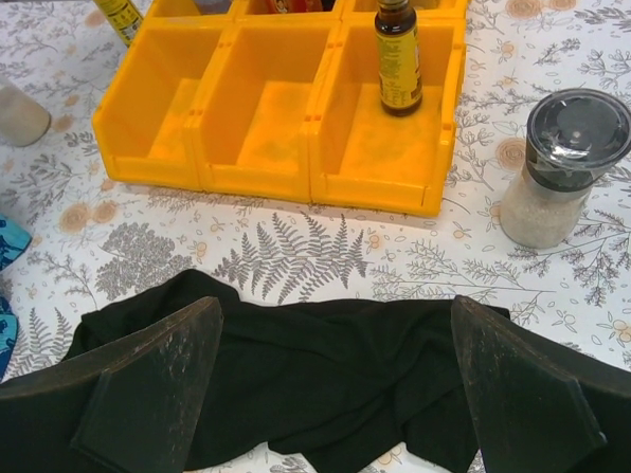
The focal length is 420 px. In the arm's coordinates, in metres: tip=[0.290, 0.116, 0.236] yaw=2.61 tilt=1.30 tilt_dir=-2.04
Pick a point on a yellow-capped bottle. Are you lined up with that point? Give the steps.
Yellow-capped bottle: at (396, 16)
Spot straight below the gripper: (388, 377)
Gap right in the picture ≈ 0.028 m
Gap up in the picture ≈ 0.281 m
Picture right, in the arm's axes = (cos(yaw), sin(yaw)) = (cos(2.61), sin(2.61)) = (-0.862, 0.507)
Picture up, in the arm's axes = (-sin(yaw), cos(yaw)) = (-0.507, -0.862)
Move = gap right · picture right + gap up · picture up = 0.028 · (-0.862, 0.507) + 0.281 · (-0.507, -0.862) = (-0.167, -0.228) m
Goal = tip + move = (0.290, 0.116) + (-0.167, -0.228) = (0.123, -0.112) m
Length of the move = √((-0.167)² + (-0.228)²) = 0.283 m
Lined up (within 0.02 m)? 0.283 ≥ 0.02, so no
